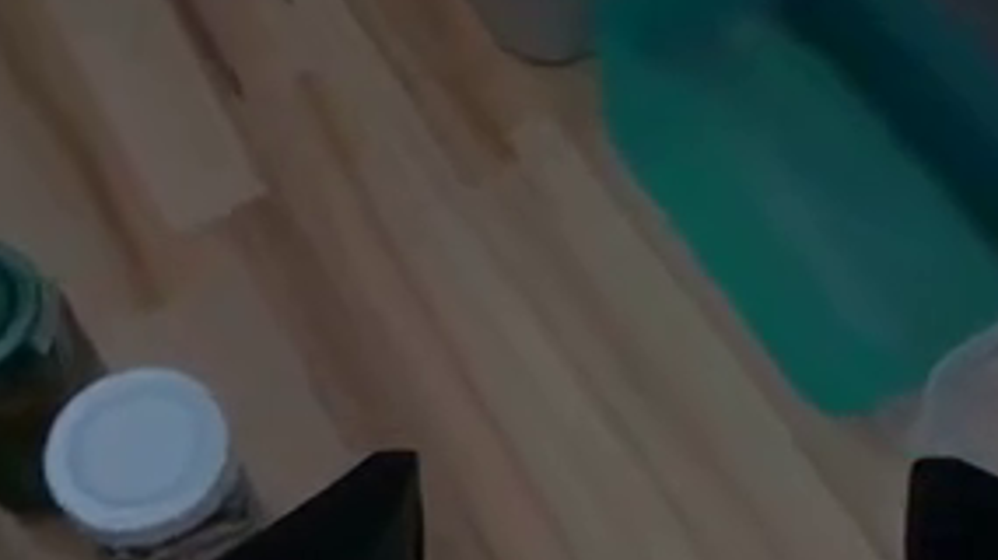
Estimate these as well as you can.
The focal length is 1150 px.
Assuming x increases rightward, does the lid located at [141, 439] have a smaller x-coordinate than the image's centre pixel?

Yes

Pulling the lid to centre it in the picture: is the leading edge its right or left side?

Right

